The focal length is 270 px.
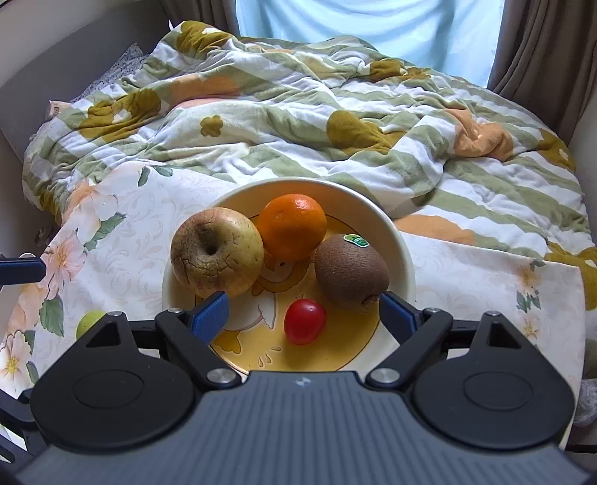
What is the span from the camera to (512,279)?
0.218 meters

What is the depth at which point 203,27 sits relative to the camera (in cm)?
80.4

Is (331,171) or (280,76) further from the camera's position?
(280,76)

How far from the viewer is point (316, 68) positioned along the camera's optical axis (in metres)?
0.780

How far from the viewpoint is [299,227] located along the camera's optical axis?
0.687 feet

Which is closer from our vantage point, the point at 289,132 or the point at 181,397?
the point at 181,397

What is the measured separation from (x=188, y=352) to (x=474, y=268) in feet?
0.865

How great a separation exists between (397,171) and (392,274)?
0.992 ft

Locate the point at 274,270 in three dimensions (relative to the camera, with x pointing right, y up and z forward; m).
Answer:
(-0.023, -0.034, 0.233)

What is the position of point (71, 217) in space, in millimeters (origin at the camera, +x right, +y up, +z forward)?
(-319, 16, 288)

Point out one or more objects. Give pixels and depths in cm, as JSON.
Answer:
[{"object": "cream bowl", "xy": [407, 257], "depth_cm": 19.9}, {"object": "kiwi", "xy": [351, 272], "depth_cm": 18.8}, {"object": "small red tomato", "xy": [305, 321], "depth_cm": 18.4}, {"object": "wrinkled apple", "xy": [216, 256], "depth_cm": 18.2}]

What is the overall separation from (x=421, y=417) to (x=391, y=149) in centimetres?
53.4

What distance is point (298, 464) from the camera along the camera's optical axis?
0.033 metres

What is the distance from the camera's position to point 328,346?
0.631 ft

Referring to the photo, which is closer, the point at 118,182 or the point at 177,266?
the point at 177,266

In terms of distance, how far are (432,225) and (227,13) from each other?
134.4 cm

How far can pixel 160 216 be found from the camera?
28.3 cm

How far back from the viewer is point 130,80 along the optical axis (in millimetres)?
791
